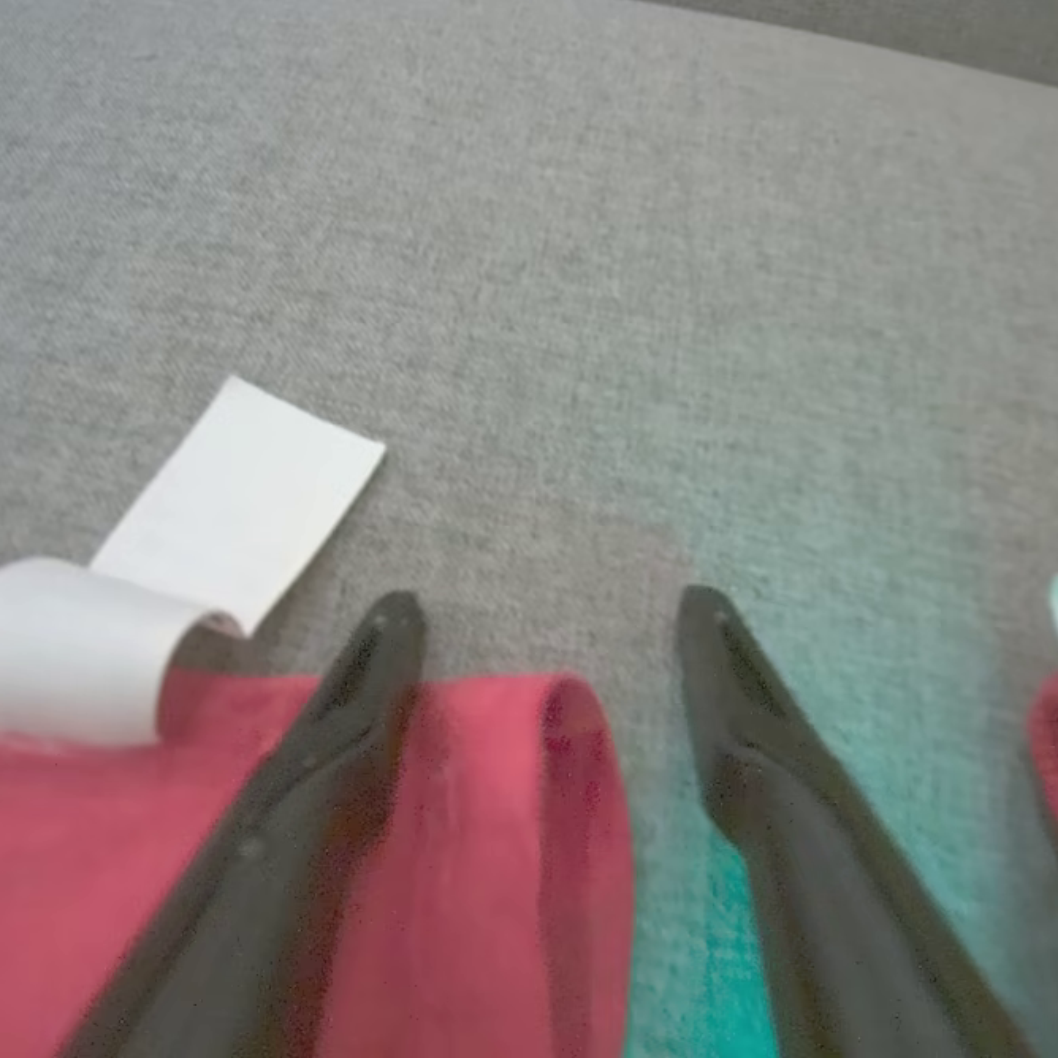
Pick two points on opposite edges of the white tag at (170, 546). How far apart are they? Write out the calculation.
Real span ≈ 5.3 cm
Edge pixels: (0, 730), (297, 409)
Span in the image = √((297 − 0)² + (730 − 409)²) = 437 px
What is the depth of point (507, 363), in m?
0.118
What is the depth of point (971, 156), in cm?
15.9
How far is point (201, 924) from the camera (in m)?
0.064
